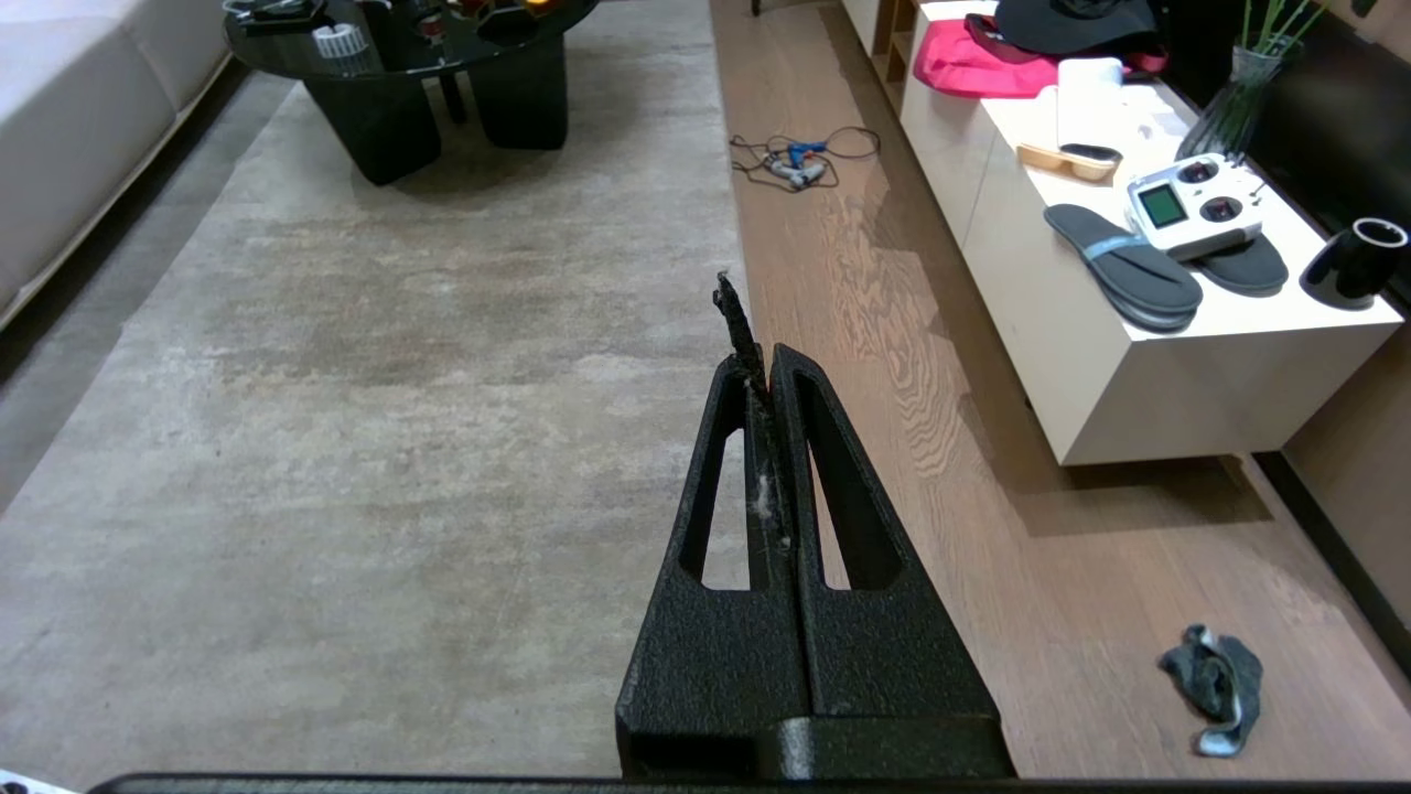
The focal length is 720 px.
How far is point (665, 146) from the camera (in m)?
2.046
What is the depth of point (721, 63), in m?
2.376
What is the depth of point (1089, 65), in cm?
132.4
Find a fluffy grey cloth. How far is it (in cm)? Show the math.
Pixel: (1213, 665)
Edge pixels: (1188, 700), (1262, 669)
Apparent span = sqrt((1262 - 1188)**2 + (700 - 669)**2) = 80 px
Physical span ~ 10.8 cm
Depth = focal length * physical span / apparent span = 720 * 10.8 / 80 = 97.2 cm
